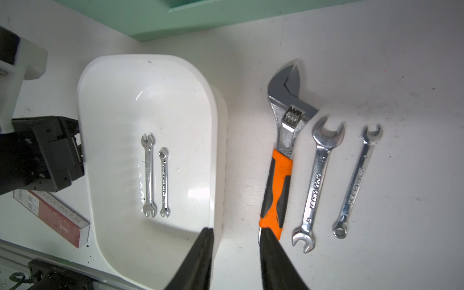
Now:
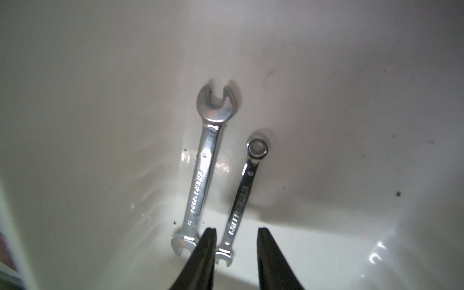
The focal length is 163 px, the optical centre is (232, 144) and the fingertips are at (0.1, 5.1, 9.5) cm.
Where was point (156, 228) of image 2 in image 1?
[134, 200]
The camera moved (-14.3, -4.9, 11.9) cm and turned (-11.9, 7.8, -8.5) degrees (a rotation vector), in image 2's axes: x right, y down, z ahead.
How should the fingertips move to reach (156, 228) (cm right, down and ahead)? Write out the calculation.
In image 1: (134, 200)
Lens distortion: small
Without the rotation = (134, 200) rotated by (11.9, -7.8, 8.5) degrees = (101, 151)
Parallax in y = 151 - 228 = -77 px
Pixels from centre = 151 - 144 = 7 px
Depth = (focal length · move down - pixels from centre · move ahead) / parallax = (163 · (-4.9) - 7 · 11.9) / (-77) = (-798.7 - 83.3) / (-77) = -882 / (-77) = 11.5 cm
Right of the camera ≈ -5.4 cm
Down from the camera ≈ 5.5 cm
Offset = (right, down, depth) - fingertips = (-5.4, 5.5, 11.5) - (0.1, 5.1, 9.5) = (-5.5, 0.4, 2.0) cm
Between the fingers? no
